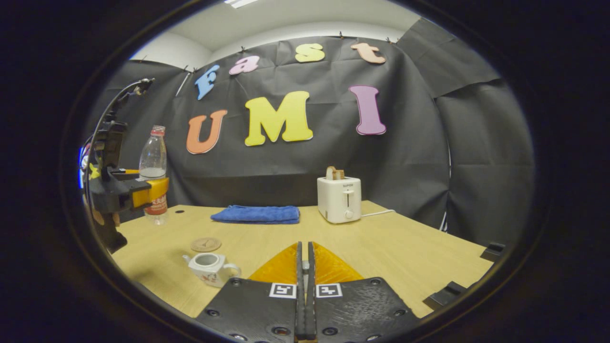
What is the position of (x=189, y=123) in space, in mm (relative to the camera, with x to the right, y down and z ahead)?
(-817, -411, 756)

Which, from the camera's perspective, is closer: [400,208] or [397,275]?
[397,275]

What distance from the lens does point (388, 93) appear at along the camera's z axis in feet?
2.039

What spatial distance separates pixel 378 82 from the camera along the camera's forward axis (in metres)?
0.625

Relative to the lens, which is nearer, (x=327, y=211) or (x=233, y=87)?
(x=327, y=211)

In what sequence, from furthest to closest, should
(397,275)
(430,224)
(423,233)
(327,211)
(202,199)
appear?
(202,199)
(430,224)
(327,211)
(423,233)
(397,275)

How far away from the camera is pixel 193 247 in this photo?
26.7 centimetres

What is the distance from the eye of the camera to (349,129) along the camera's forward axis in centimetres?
67.6

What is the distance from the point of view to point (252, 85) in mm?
751

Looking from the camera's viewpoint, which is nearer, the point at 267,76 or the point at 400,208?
the point at 400,208

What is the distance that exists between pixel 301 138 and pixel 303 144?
31 millimetres

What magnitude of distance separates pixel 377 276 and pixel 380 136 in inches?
26.29

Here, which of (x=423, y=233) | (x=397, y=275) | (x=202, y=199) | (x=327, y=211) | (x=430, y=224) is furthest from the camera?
(x=202, y=199)

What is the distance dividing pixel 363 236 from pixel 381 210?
24.5 centimetres

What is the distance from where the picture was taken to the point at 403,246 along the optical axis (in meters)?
0.275

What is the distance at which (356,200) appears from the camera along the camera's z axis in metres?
0.481

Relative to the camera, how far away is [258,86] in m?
0.747

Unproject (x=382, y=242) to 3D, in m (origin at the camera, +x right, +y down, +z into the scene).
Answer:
(0.188, 0.193, 0.317)

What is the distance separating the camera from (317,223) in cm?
50.9

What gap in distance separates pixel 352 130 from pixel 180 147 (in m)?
1.072

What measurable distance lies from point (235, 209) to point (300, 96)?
2.356 ft

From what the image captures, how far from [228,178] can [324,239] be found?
595mm

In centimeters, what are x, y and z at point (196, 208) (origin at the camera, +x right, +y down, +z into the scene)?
(-63.4, 21.6, 67.8)
